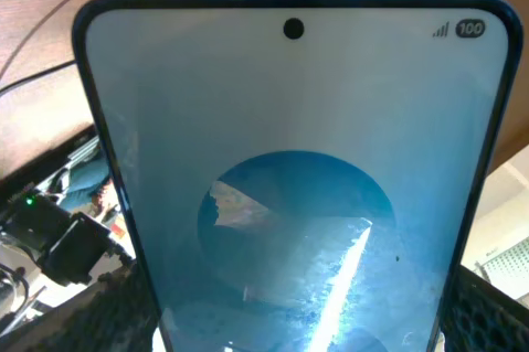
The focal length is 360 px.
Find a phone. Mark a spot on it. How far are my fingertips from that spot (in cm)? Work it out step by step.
Where the fingertips would meet: pixel (300, 281), depth ≈ 9.5 cm
Phone: pixel (297, 108), depth ≈ 6.7 cm
Forward = object depth - fingertip depth = 6.7 - 9.5 = -2.8 cm
Right of the fingertips ≈ 0.0 cm
Down from the fingertips ≈ -4.2 cm
Straight-line distance = √(forward² + right² + down²) = √((-2.8)² + 0.0² + (-4.2)²) = 5.0 cm
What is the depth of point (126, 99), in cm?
6.7
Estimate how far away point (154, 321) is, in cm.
9.3
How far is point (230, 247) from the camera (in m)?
0.082
